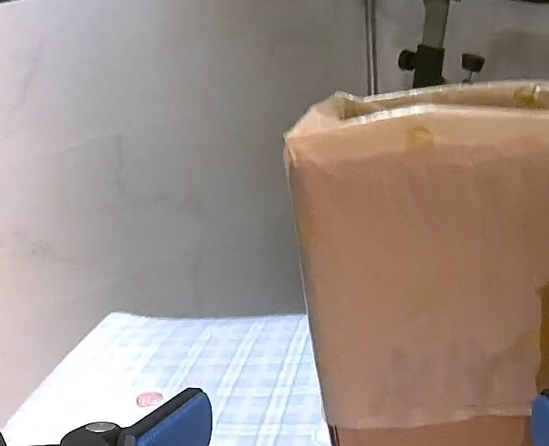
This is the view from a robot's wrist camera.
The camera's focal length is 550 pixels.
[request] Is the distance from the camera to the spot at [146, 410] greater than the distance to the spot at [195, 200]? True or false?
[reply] False
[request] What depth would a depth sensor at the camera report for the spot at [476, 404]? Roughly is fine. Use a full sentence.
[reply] Looking through the camera, the spot at [476, 404] is about 24 cm away.
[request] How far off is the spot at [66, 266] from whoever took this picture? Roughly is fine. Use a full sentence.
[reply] The depth at the spot at [66, 266] is 110 cm.
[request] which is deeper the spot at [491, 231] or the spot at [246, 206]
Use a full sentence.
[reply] Out of the spot at [491, 231] and the spot at [246, 206], the one further from the camera is the spot at [246, 206].
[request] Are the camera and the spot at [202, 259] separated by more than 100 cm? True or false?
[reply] True
